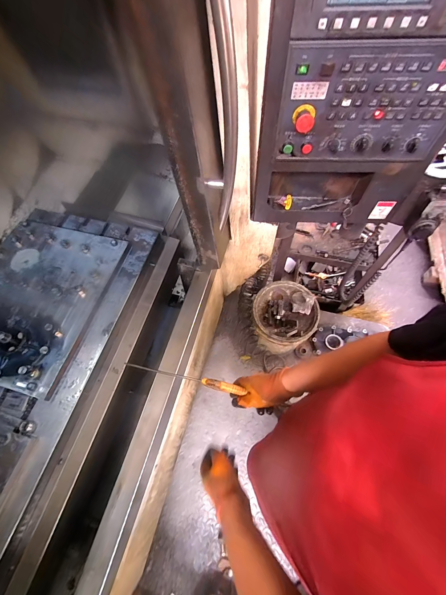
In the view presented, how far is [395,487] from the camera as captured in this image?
8.60 inches

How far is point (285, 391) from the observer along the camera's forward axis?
0.55 m

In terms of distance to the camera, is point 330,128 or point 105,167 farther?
point 105,167

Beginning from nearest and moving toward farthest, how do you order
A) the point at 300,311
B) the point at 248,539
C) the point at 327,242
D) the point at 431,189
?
the point at 248,539 < the point at 431,189 < the point at 300,311 < the point at 327,242

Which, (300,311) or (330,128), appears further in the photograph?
(300,311)

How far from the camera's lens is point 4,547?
0.68 metres

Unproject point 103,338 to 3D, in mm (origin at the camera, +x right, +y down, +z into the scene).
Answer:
(-409, 141, 894)

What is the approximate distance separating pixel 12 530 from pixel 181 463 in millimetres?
711

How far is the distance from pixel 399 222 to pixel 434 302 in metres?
1.57

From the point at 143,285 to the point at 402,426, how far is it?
3.163ft

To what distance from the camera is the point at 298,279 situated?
2.06m

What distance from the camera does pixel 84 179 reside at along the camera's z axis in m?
2.20

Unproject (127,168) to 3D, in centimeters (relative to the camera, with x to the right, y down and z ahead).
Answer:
(-51.9, -70.2, 142.0)

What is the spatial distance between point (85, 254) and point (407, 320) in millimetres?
2127

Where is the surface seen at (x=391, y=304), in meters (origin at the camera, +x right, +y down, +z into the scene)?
(1.319, 0.058, 2.052)

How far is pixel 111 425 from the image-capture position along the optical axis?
1091mm

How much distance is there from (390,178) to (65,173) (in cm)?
231.3

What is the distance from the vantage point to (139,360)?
117.4 centimetres

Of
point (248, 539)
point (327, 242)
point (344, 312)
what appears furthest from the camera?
point (344, 312)

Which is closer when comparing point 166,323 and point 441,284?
point 166,323

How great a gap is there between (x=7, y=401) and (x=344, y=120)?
120.4 centimetres

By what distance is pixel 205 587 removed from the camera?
1054 mm

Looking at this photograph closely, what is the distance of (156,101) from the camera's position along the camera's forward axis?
1.705 feet
